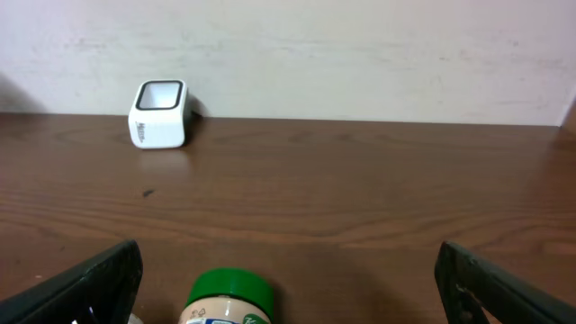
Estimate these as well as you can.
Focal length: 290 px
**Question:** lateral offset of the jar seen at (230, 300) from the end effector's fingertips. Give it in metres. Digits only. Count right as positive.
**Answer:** -0.036

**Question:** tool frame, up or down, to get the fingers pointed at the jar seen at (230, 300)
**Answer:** down

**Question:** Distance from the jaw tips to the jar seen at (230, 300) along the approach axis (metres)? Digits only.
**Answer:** 0.065

